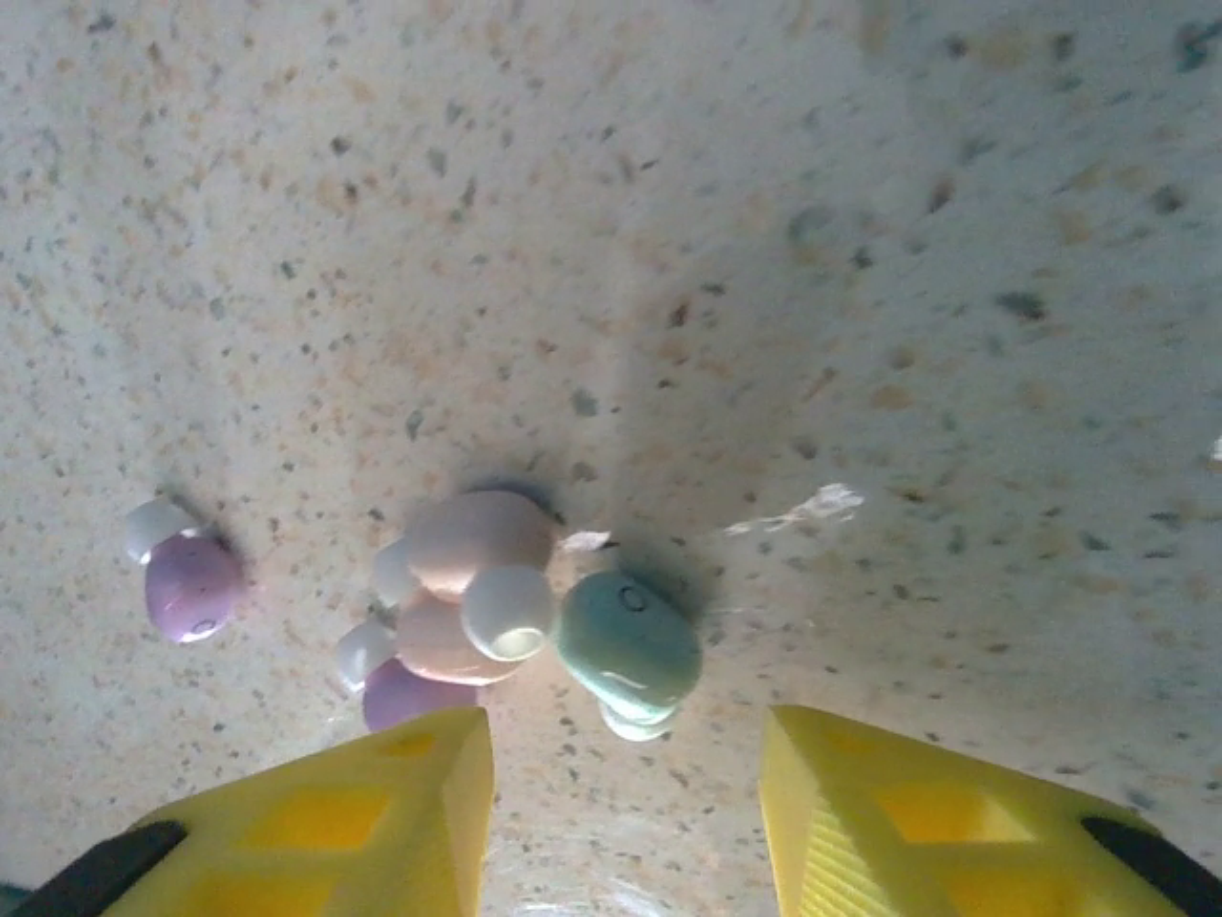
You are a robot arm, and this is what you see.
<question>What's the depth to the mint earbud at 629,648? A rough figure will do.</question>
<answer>9 cm</answer>
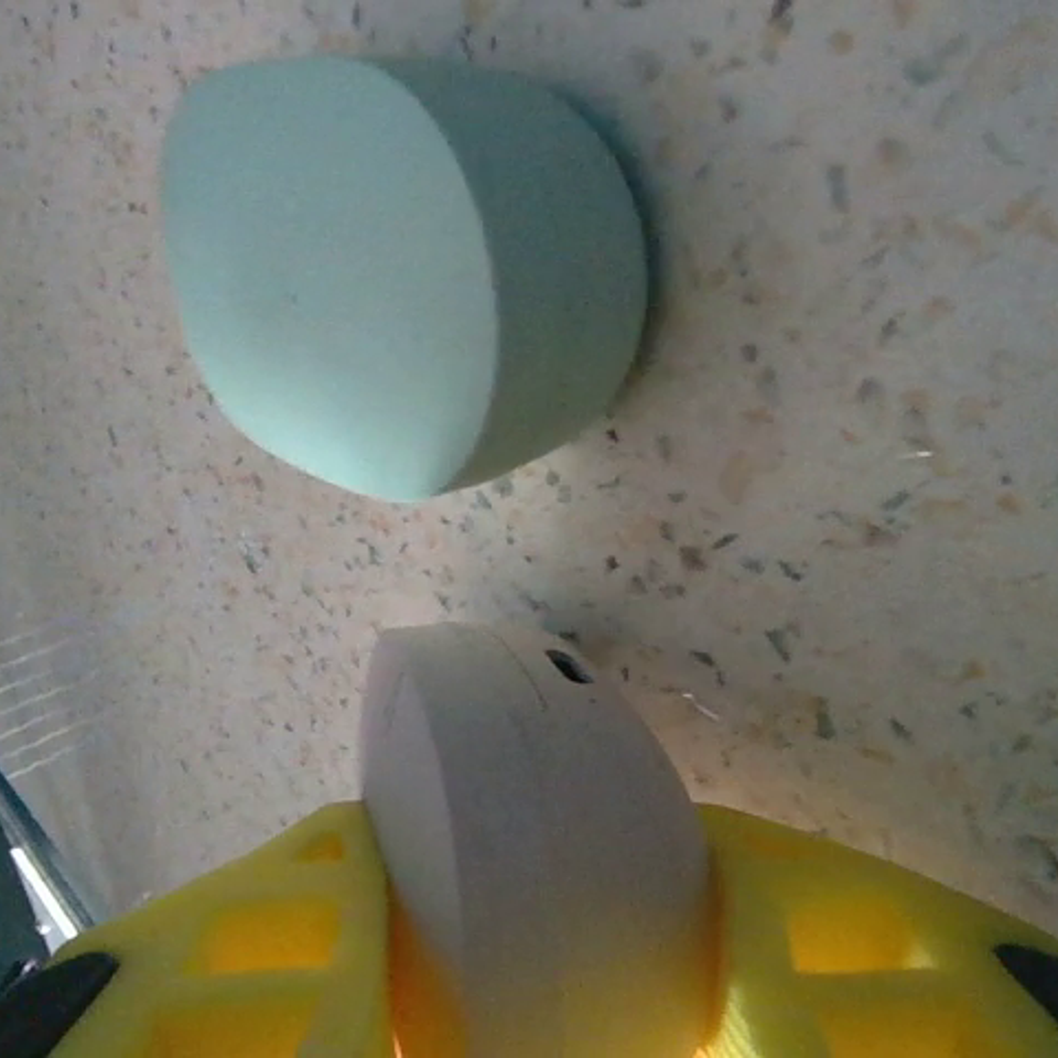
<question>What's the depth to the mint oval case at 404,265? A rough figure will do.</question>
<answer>7 cm</answer>
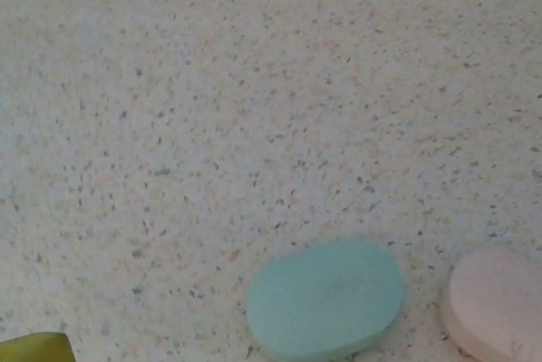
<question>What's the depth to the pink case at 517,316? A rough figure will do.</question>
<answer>18 cm</answer>
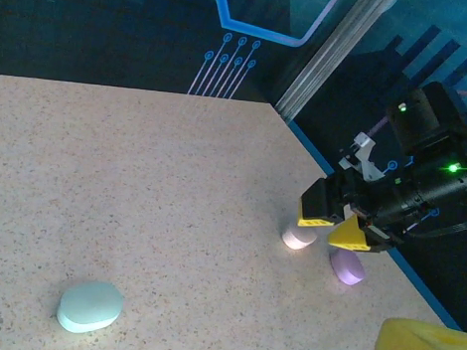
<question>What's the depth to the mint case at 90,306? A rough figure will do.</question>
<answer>35 cm</answer>
